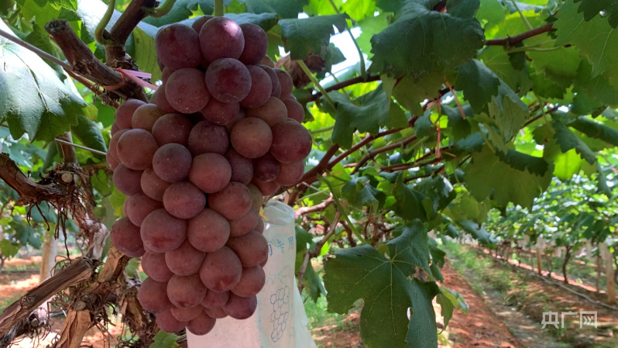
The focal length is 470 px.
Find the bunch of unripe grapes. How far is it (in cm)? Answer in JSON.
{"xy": [204, 172], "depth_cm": 27.5}
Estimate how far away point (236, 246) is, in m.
0.291
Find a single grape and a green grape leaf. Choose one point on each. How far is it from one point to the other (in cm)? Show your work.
Single grape: pixel (178, 46), depth ≈ 28.5 cm
Green grape leaf: pixel (504, 179), depth ≈ 73.3 cm
Offset in the image plane ≈ 39.0 cm
Depth offset = 73.3 − 28.5 = 44.8 cm
Straight-line distance = √(offset in the image plane² + depth offset²) = √(39.0² + 44.8²) = 59.4 cm
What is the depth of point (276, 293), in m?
0.412
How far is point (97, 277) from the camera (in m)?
0.417
